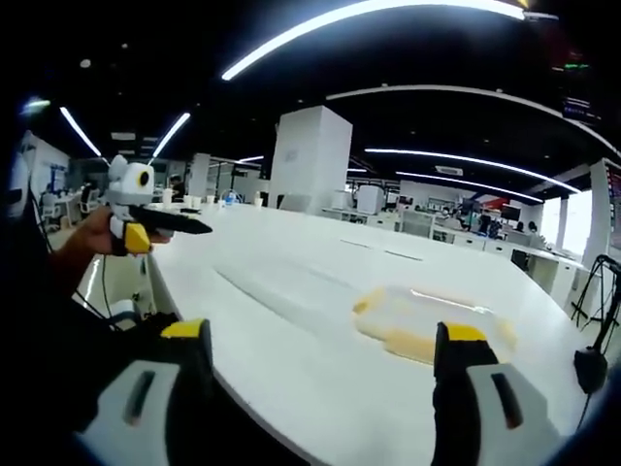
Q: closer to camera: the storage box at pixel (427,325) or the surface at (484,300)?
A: Should be the storage box at pixel (427,325).
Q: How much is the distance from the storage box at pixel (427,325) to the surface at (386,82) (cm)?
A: Looks like 305.1 cm.
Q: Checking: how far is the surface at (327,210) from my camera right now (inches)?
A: The camera is 124.1 in from the surface at (327,210).
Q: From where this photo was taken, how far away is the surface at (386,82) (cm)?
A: Roughly 213.4 cm from the viewpoint.
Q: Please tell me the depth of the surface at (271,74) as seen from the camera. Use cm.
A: The surface at (271,74) sits about 229.7 cm away.
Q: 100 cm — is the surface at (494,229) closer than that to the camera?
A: Nope
